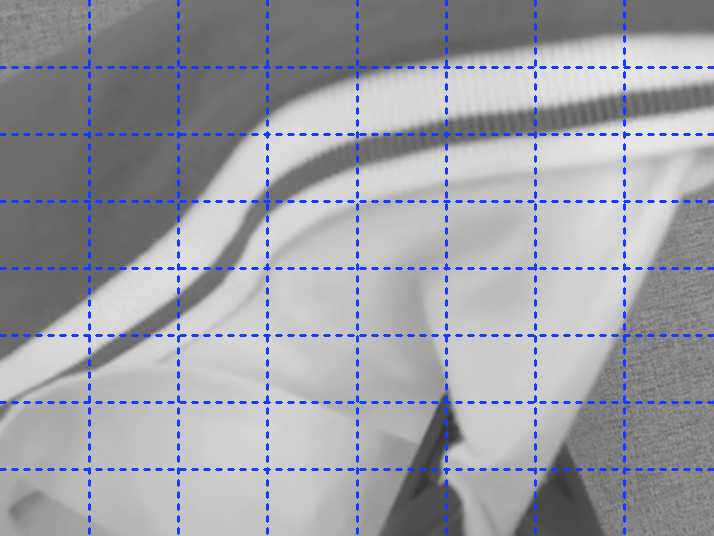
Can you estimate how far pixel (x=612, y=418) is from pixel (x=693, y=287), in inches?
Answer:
1.8
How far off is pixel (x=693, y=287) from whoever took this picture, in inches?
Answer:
6.8
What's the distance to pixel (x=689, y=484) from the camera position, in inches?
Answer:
6.5
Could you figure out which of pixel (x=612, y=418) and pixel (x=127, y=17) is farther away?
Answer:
pixel (x=127, y=17)
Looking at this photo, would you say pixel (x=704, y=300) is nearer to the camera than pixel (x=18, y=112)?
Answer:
yes
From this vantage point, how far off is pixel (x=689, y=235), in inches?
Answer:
6.9
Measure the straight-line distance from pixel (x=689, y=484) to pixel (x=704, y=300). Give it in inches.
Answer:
2.1
